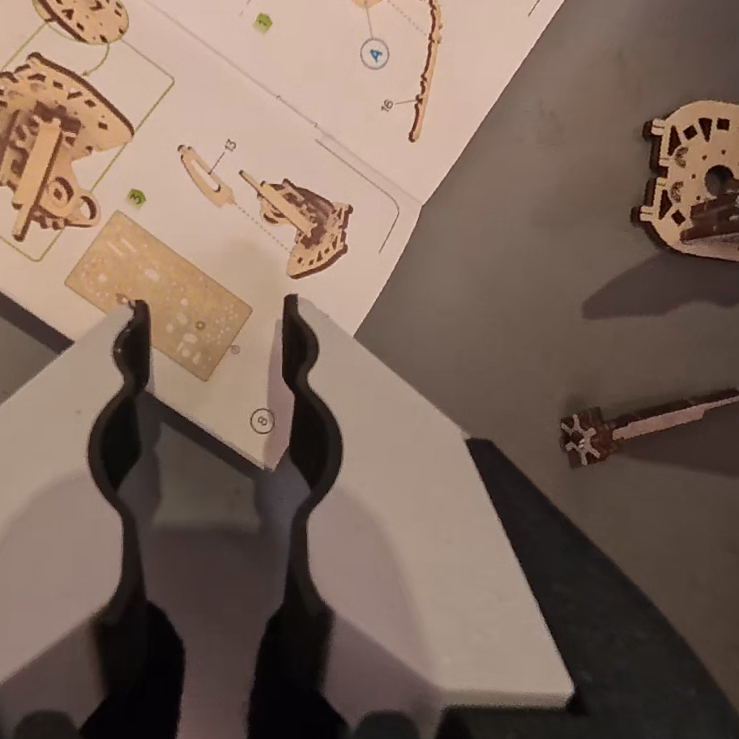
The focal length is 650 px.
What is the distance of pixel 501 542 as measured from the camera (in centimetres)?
8.5

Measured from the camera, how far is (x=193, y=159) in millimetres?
157

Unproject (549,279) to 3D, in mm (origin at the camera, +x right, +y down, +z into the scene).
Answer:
(50, -26, 210)

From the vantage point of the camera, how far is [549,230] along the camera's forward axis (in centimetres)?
20.9

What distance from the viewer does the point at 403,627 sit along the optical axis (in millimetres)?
71

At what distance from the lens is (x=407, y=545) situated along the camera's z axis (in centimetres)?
8.1

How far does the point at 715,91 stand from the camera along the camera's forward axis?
0.225 m

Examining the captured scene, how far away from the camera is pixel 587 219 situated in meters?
0.213

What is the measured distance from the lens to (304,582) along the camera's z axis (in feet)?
0.246

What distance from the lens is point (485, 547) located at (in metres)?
0.083
